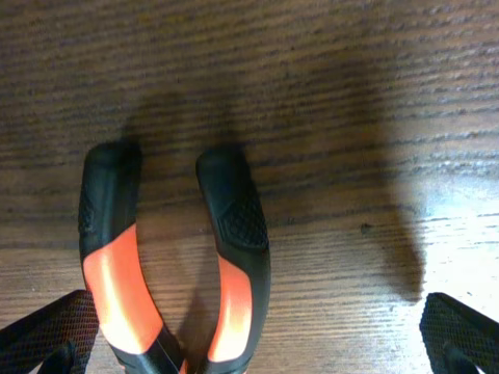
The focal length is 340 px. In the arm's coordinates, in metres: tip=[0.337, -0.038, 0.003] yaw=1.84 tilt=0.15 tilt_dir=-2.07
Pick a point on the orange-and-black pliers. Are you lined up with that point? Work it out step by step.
Orange-and-black pliers: pixel (142, 342)
Going straight down, the gripper lands at: (258, 309)
Error right in the image ≈ -0.035 m
Error up in the image ≈ -0.015 m
Image right, in the arm's axes = (cos(yaw), sin(yaw)) = (cos(1.84), sin(1.84)) = (-0.266, 0.964)
Image up, in the arm's axes = (-sin(yaw), cos(yaw)) = (-0.964, -0.266)
Move = error right × image right + error up × image up = -0.035 × (-0.266, 0.964) + (-0.015) × (-0.964, -0.266) = (0.024, -0.030) m
New position = tip + move = (0.337, -0.038) + (0.024, -0.030) = (0.361, -0.068) m
Length of the move = √(0.024² + (-0.030)²) = 0.038 m
Lined up (within 0.02 m)? 0.038 ≥ 0.02, so no
